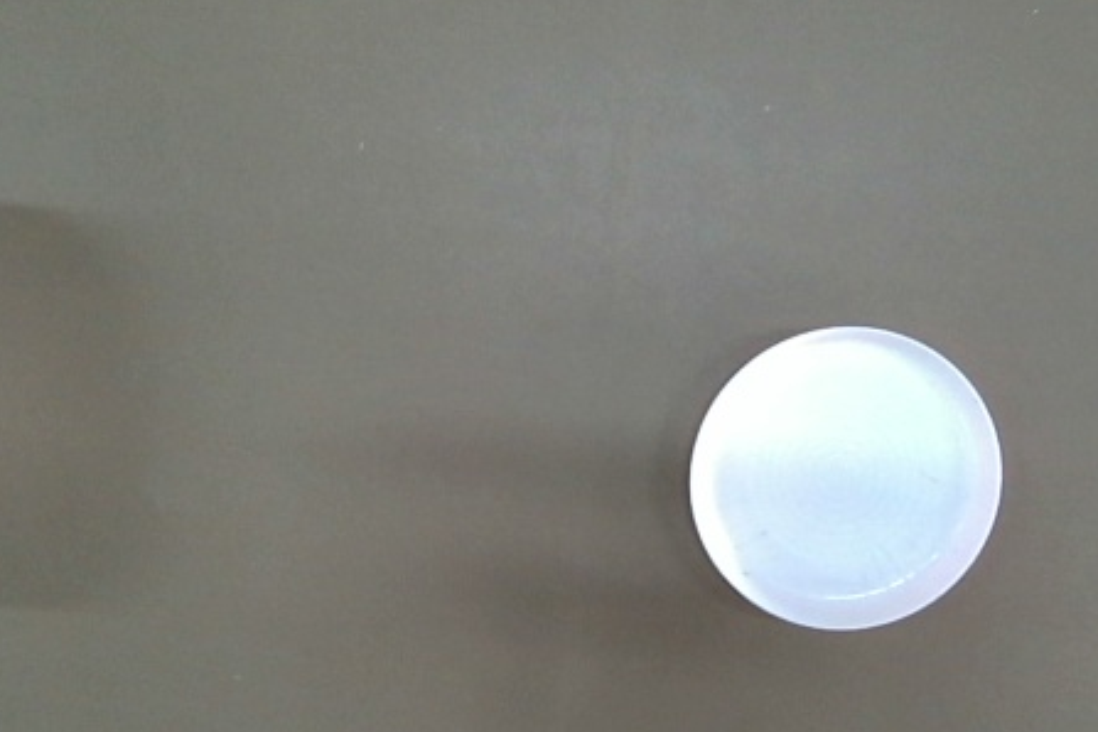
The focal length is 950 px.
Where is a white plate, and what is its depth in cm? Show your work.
Pixel: (843, 475)
Endpoints: (691, 478), (1000, 478)
Apparent span = 1000 - 691 = 309 px
True span: about 18.4 cm
Depth = focal length * true span / apparent span = 950 * 18.4 / 309 = 56.6 cm
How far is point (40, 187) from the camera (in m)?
0.58
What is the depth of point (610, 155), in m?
0.56
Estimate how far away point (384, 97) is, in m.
0.56
